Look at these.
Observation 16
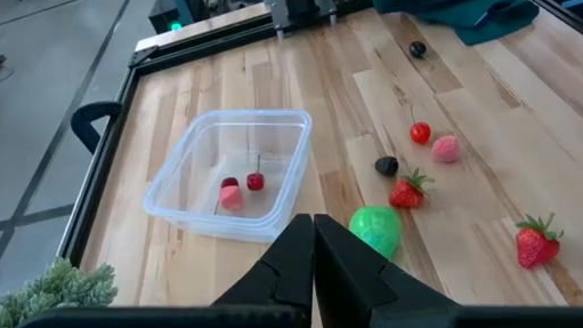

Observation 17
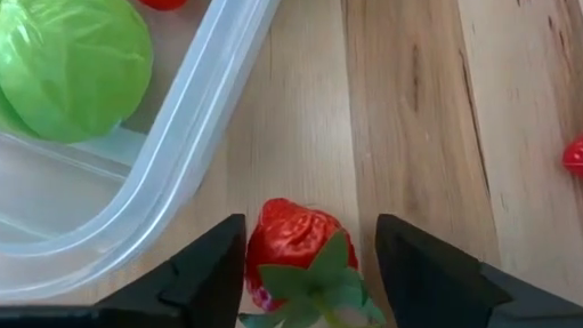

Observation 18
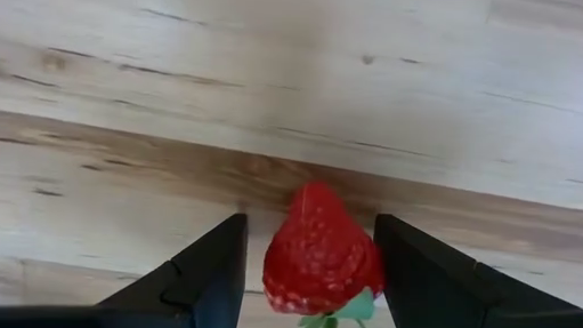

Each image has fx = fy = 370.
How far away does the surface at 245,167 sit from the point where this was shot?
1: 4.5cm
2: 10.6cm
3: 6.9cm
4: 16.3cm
2

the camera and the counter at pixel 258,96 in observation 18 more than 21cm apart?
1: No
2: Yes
1

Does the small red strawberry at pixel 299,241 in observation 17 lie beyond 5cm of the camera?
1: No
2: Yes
2

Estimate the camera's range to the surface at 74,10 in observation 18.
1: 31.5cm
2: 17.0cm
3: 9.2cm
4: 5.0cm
3

